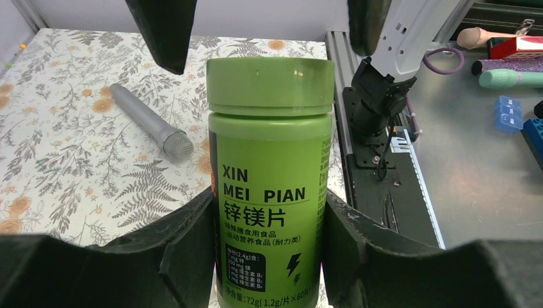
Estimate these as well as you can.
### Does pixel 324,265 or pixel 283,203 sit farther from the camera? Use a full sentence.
Between pixel 324,265 and pixel 283,203, the one lying at greater depth is pixel 324,265.

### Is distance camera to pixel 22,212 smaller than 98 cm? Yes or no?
yes

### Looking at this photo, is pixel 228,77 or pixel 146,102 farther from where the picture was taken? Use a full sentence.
Comparing pixel 146,102 and pixel 228,77, the more distant object is pixel 146,102.

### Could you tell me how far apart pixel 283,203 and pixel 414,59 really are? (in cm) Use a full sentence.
The distance separating pixel 283,203 and pixel 414,59 is roughly 37.6 cm.

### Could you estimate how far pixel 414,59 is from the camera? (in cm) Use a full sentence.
The distance between the lens and pixel 414,59 is 38.1 cm.

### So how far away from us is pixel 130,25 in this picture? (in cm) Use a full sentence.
Along the camera's viewing axis, pixel 130,25 is 69.8 cm out.

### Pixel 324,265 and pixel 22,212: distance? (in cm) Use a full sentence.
The real-world distance between pixel 324,265 and pixel 22,212 is approximately 51.6 cm.

